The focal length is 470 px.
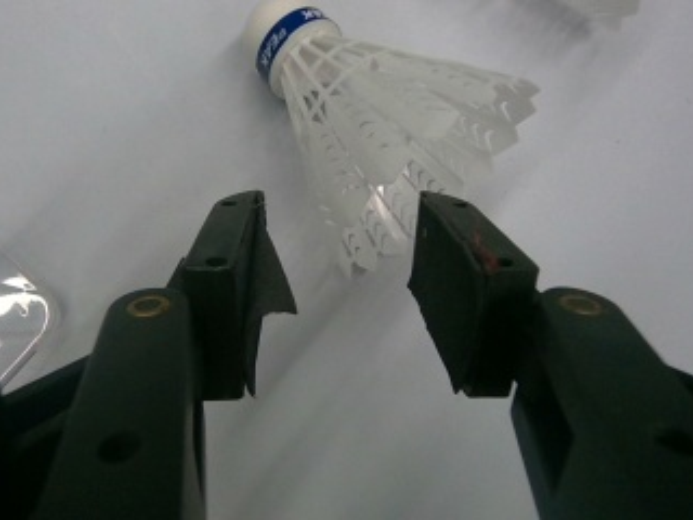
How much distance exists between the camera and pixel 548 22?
0.163m

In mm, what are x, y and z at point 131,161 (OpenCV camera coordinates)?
(-65, -30, 137)

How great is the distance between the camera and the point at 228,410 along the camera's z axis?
0.132 metres

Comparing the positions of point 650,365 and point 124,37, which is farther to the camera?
point 124,37

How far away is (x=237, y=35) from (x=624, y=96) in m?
0.131

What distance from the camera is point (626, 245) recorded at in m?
0.158

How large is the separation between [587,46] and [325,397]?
5.75 inches

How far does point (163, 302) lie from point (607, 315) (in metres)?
0.072

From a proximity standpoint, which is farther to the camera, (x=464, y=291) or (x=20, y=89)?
(x=20, y=89)

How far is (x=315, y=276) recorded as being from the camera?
14.1cm

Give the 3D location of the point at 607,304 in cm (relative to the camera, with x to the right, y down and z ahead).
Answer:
(4.3, 0.7, 8.0)

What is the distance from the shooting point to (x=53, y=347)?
127 mm

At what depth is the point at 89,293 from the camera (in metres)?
0.130

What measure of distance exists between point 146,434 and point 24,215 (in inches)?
4.31

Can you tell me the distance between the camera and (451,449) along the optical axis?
14.1 cm

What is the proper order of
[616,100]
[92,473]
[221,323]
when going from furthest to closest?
1. [616,100]
2. [221,323]
3. [92,473]

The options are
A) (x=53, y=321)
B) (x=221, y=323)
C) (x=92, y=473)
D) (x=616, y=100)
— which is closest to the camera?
(x=92, y=473)

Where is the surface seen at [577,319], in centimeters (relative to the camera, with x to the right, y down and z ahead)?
(3.6, 0.9, 7.6)

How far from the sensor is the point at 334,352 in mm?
139

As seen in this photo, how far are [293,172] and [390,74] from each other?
48 mm

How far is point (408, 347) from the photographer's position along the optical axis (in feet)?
0.468

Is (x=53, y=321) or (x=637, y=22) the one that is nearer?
(x=53, y=321)

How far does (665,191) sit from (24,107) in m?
0.206
